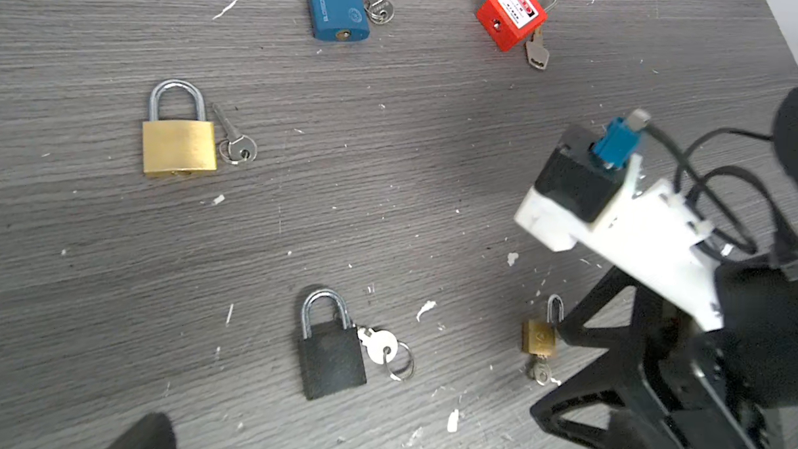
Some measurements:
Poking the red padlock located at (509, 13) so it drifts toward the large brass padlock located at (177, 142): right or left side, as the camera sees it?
right
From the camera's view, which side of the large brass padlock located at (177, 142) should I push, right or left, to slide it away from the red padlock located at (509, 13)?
right
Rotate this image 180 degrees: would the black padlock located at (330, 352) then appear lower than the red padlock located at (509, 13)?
no
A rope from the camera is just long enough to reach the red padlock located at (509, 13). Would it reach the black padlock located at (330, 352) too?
yes
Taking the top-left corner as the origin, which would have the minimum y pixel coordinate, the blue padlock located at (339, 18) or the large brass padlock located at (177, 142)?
the blue padlock
